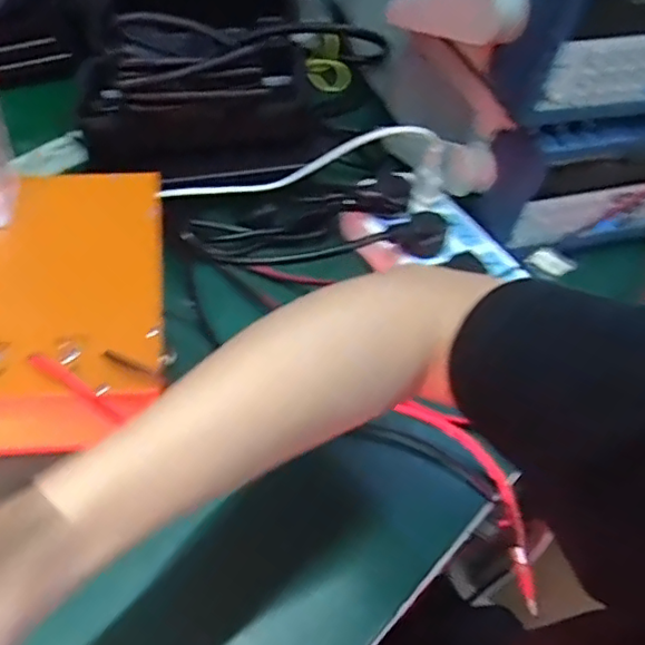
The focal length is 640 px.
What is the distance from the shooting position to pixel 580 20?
36.6cm

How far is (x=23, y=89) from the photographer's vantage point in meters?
0.554

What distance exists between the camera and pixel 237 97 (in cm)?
43.6

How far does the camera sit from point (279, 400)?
0.235 meters

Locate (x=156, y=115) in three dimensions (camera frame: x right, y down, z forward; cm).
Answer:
(-11.9, -14.8, 44.6)

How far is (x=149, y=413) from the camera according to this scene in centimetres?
21.7

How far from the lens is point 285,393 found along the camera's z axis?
0.776 feet

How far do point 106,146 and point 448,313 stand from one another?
308mm

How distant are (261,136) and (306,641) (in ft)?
1.058

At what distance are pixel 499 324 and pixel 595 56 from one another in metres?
0.216

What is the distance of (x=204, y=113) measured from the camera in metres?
0.444

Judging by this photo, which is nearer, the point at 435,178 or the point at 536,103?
the point at 536,103

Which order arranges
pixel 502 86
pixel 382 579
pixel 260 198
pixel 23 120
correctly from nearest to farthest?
pixel 382 579 → pixel 502 86 → pixel 260 198 → pixel 23 120

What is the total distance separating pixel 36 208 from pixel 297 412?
24.8 centimetres

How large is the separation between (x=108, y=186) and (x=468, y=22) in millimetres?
247

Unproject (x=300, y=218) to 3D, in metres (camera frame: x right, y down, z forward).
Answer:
(-0.019, -0.078, 0.487)

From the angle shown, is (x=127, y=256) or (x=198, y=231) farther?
(x=198, y=231)

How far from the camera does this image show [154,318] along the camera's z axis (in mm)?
387

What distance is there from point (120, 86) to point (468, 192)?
0.255 m

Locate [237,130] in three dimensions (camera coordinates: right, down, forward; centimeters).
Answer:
(-6.2, -13.7, 45.4)

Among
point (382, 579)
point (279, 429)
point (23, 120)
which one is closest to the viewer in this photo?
point (279, 429)

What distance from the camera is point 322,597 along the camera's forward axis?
0.358 meters

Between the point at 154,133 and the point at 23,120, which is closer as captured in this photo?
the point at 154,133
